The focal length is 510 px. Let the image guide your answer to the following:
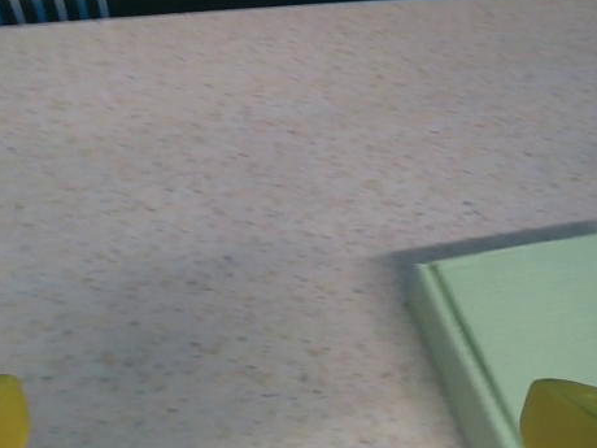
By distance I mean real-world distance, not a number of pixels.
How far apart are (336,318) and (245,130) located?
0.160 m

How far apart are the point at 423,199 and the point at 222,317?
0.530 ft

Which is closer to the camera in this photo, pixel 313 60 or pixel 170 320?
pixel 170 320

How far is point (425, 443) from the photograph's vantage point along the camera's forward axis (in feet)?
0.843

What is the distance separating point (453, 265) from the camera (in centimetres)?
27.6

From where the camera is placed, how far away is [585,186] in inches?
14.88

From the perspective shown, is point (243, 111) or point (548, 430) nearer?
point (548, 430)

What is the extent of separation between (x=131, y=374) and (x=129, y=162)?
150 mm

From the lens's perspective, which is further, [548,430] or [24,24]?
[24,24]

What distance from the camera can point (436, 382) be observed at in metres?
0.277

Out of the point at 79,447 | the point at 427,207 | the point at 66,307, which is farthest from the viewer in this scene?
the point at 427,207

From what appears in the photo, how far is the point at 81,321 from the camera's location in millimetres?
271

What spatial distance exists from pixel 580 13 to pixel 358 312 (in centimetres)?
43.4

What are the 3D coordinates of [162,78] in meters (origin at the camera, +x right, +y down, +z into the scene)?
(-0.109, -0.117, 0.398)

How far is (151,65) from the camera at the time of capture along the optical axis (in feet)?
1.333

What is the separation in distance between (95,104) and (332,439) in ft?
0.943

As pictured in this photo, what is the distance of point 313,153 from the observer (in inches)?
14.45

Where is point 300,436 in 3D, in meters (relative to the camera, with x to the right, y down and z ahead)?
(0.001, 0.105, 0.251)

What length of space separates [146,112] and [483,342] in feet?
0.907

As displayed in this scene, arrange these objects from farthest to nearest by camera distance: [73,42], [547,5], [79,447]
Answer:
[547,5]
[73,42]
[79,447]

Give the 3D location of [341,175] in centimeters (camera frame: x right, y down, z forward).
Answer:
(3.0, -3.4, 35.7)

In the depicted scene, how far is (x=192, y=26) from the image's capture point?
44.4cm

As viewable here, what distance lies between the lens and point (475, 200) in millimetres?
358
